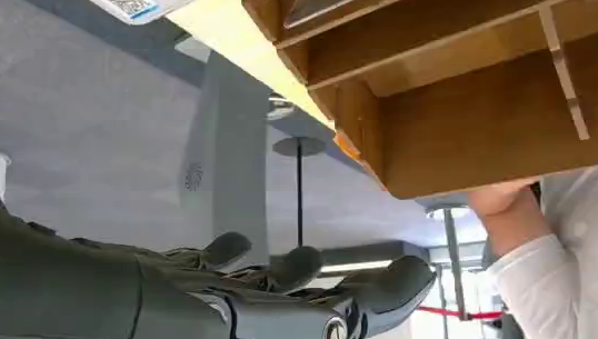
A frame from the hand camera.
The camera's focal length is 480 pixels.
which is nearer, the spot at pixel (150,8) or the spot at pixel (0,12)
the spot at pixel (150,8)
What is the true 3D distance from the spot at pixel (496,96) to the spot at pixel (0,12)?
1600 millimetres
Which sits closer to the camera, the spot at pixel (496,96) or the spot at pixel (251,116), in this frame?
the spot at pixel (496,96)
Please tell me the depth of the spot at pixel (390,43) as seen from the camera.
197 millimetres
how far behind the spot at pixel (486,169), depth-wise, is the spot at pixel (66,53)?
1390 millimetres
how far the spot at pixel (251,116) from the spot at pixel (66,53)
722 millimetres
